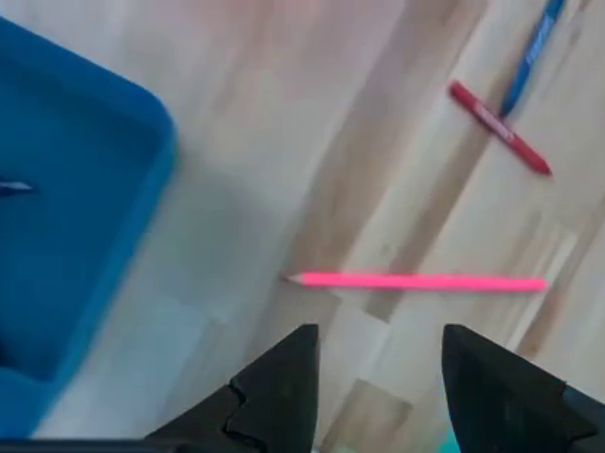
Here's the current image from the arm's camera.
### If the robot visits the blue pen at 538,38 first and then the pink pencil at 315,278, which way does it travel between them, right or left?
left

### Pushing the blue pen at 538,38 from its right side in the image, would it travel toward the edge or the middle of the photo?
the middle

